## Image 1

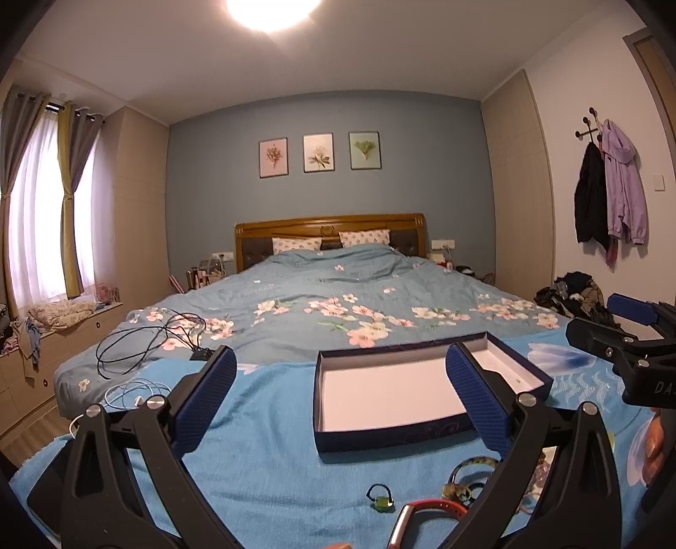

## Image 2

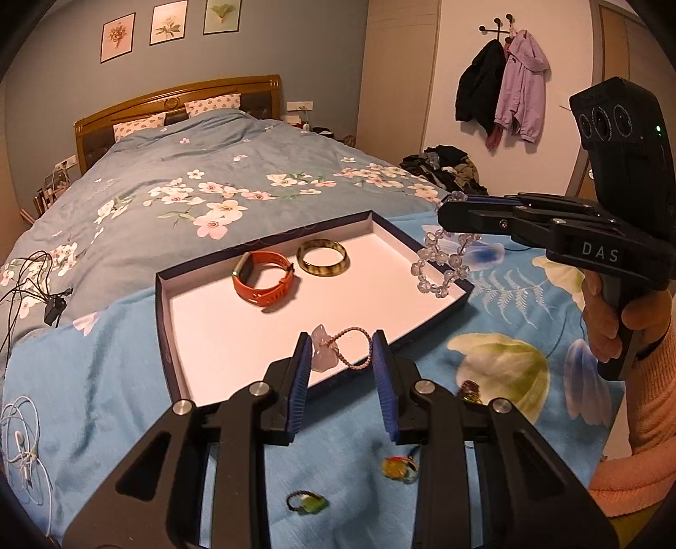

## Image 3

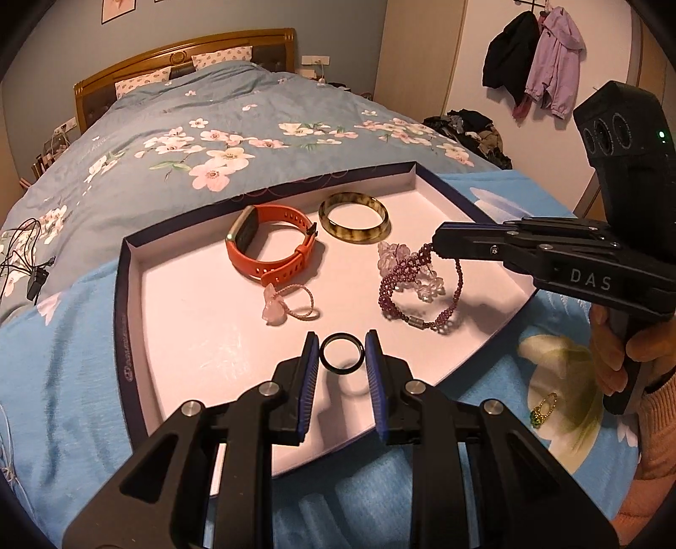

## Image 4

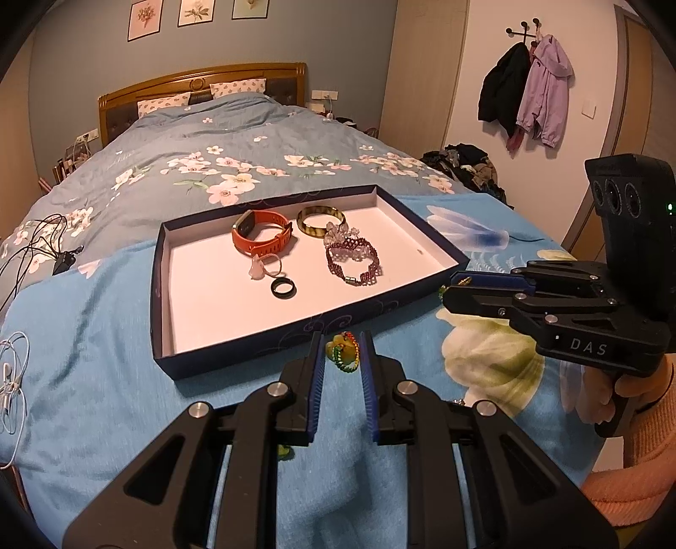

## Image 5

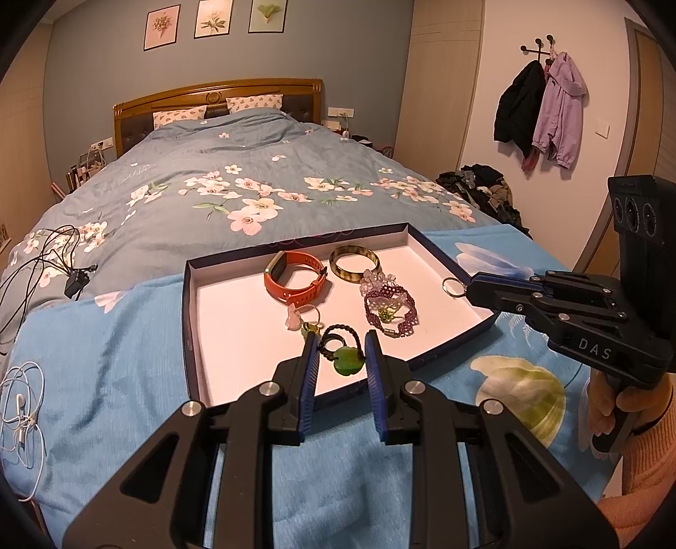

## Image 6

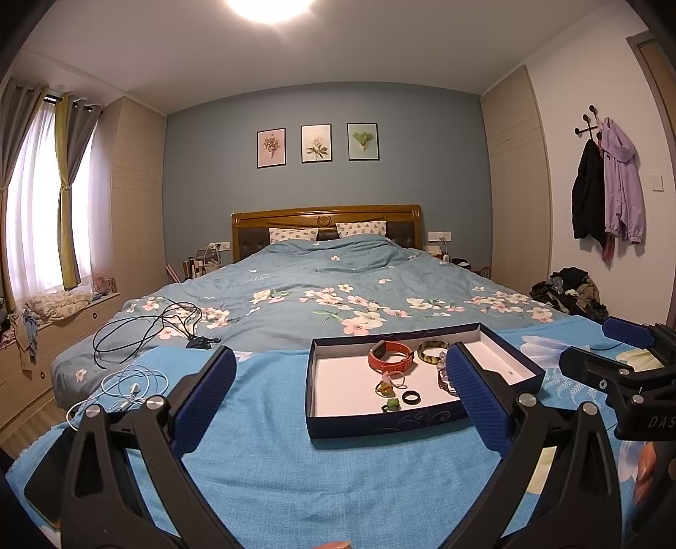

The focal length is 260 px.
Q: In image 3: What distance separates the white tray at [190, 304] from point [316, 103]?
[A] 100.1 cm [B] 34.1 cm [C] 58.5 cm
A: A
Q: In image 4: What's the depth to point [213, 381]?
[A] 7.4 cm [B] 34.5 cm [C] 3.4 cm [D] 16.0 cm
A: D
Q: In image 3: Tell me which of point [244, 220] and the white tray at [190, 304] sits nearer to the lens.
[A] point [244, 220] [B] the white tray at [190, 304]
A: B
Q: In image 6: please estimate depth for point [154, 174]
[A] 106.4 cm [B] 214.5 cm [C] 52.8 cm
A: B
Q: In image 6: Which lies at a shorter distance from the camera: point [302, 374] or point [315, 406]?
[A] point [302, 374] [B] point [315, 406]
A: B
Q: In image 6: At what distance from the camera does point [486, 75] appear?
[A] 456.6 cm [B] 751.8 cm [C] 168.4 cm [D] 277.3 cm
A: C
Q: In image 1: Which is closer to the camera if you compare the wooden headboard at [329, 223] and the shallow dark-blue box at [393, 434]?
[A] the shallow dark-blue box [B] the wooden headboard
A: A
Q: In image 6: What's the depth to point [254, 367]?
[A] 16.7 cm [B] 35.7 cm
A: B
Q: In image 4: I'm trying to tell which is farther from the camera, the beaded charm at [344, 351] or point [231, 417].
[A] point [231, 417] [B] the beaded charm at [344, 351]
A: B
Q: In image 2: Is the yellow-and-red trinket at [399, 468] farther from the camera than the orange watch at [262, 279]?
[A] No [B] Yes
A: A
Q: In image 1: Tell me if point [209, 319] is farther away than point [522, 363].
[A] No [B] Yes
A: B
